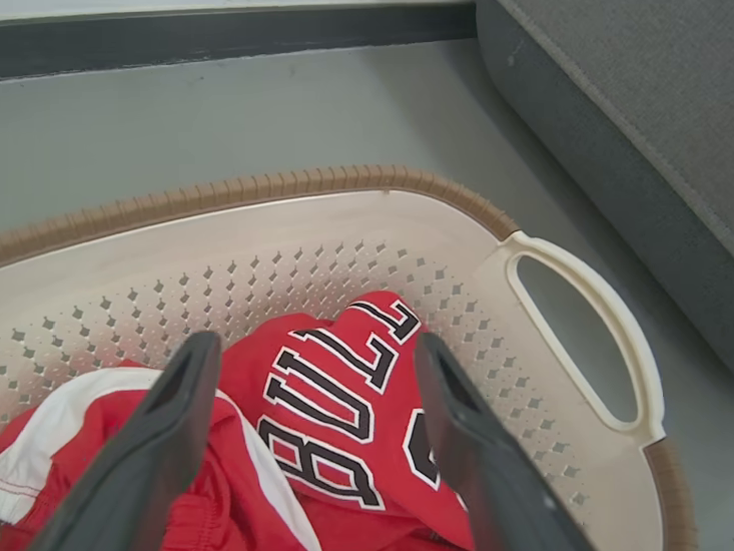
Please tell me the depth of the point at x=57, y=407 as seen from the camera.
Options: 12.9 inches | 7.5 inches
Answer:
7.5 inches
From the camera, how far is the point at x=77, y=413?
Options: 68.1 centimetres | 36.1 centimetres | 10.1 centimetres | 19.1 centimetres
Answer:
19.1 centimetres
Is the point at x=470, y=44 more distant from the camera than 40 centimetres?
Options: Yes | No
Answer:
Yes
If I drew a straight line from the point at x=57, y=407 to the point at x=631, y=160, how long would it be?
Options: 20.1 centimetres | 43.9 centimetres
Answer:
43.9 centimetres
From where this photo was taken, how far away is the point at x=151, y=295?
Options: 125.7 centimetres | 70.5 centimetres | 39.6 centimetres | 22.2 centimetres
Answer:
22.2 centimetres
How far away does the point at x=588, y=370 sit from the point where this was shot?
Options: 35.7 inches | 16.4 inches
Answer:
16.4 inches
